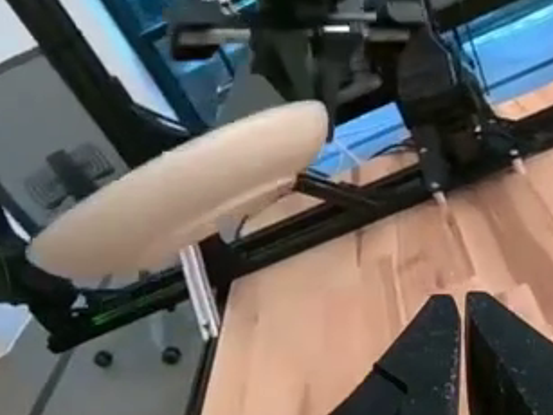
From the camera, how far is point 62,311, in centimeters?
89.6 cm

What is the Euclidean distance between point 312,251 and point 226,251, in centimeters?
12.3 cm

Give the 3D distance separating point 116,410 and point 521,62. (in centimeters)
250.4 cm

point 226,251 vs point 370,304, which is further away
Point 226,251

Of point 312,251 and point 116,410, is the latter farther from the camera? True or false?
True

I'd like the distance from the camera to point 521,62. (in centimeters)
295.2 cm

